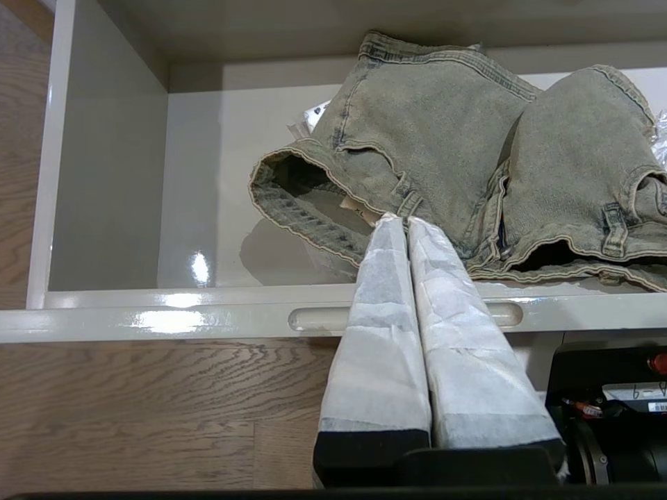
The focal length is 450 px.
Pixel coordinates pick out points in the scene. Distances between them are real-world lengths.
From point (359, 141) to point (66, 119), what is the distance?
231mm

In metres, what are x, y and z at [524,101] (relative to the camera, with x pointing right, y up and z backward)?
(0.187, 0.145, -0.429)

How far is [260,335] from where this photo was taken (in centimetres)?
29.6

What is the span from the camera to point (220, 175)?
48.6cm

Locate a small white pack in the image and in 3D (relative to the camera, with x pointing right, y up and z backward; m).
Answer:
[317,114], at (-0.015, 0.136, -0.455)

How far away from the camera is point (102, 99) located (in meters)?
0.39

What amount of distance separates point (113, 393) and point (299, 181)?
313 millimetres

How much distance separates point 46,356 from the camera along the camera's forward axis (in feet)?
1.64

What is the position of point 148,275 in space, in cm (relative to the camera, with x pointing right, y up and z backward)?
(-18.3, -2.5, -46.1)

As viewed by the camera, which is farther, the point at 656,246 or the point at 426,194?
the point at 426,194

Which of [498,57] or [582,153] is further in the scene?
[498,57]

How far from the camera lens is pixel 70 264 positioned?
36.0cm

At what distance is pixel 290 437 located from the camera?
45.3 centimetres

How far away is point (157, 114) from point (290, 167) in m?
0.22

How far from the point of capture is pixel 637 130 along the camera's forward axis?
347mm

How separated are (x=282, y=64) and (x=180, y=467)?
1.446ft

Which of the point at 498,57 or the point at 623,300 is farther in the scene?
the point at 498,57

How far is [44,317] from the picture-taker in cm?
31.8
